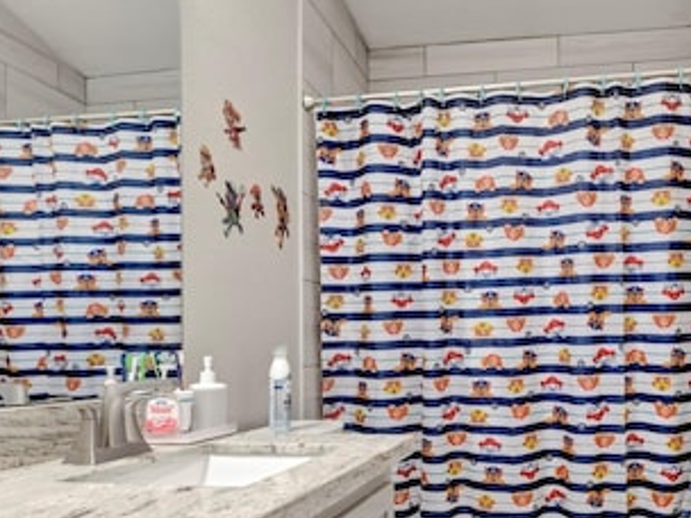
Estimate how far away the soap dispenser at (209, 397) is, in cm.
153.0
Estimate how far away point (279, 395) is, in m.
1.766
